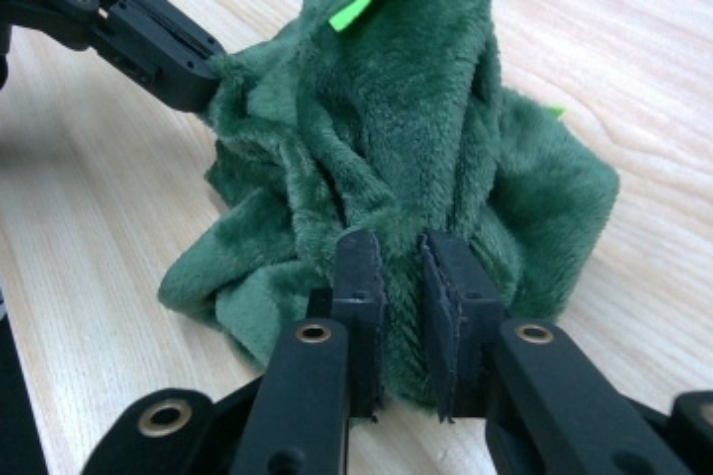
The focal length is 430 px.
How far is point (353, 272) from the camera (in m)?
0.080
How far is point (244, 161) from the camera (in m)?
0.157
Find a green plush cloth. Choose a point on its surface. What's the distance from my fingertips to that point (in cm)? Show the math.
Where the fingertips would meet: pixel (393, 262), depth ≈ 11.2 cm
Green plush cloth: pixel (379, 139), depth ≈ 11.4 cm
Ahead = object depth - fingertip depth = 11.4 - 11.2 = 0.2 cm
Right of the fingertips ≈ -0.4 cm
Down from the fingertips ≈ -3.2 cm
Straight-line distance = √(ahead² + right² + down²) = √(0.2² + (-0.4)² + (-3.2)²) = 3.2 cm
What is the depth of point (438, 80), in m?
0.101
